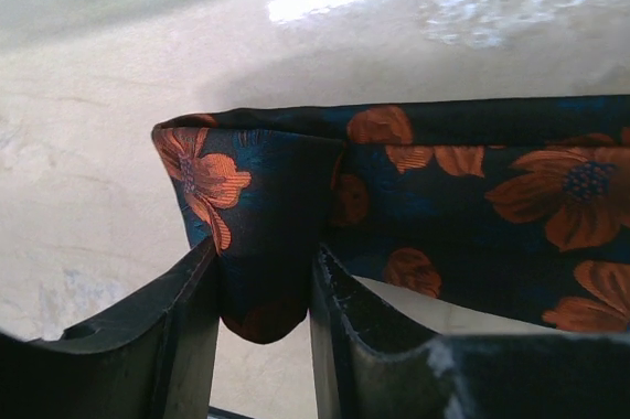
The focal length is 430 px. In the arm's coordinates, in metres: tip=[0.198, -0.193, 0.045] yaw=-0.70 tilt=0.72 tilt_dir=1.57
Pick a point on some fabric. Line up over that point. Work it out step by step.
Fabric: pixel (484, 205)
Where the gripper would land: (310, 215)
Gap right in the image ≈ 0.065 m
Gap up in the image ≈ 0.022 m
Image right, in the arm's axes = (cos(yaw), sin(yaw)) = (cos(-0.70), sin(-0.70)) = (0.765, -0.644)
Image up, in the arm's axes = (-sin(yaw), cos(yaw)) = (0.644, 0.765)
Move = gap right × image right + gap up × image up = 0.065 × (0.765, -0.644) + 0.022 × (0.644, 0.765) = (0.064, -0.025) m
Target = tip + move = (0.198, -0.193) + (0.064, -0.025) = (0.262, -0.218) m
Length of the move = √(0.064² + (-0.025)²) = 0.069 m
Already lined up (within 0.02 m)? 0.069 ≥ 0.02, so no
